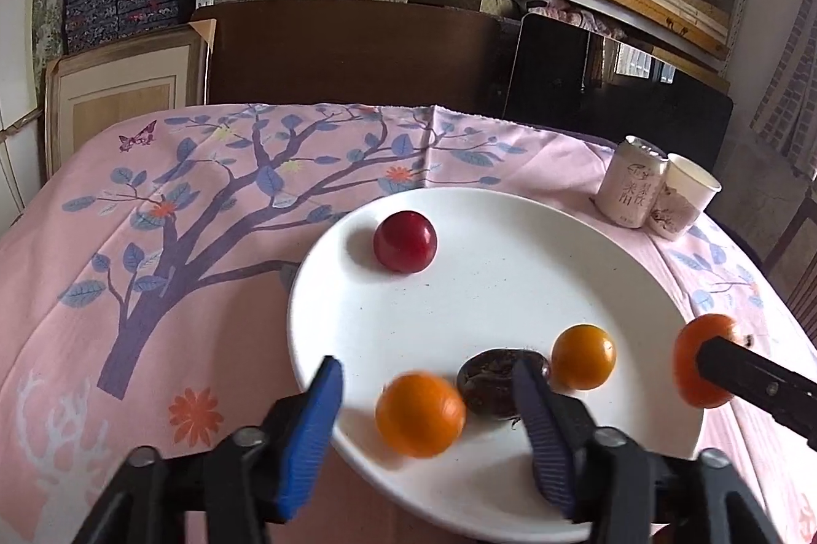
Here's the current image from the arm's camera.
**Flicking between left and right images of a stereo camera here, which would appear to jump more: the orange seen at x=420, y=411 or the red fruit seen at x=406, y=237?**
the orange

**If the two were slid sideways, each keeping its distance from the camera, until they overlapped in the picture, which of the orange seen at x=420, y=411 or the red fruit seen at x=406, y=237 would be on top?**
the orange

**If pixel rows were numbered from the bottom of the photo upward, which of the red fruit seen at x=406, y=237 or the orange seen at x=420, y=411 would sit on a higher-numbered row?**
the red fruit

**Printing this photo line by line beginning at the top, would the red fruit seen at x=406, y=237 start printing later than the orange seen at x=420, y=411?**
no

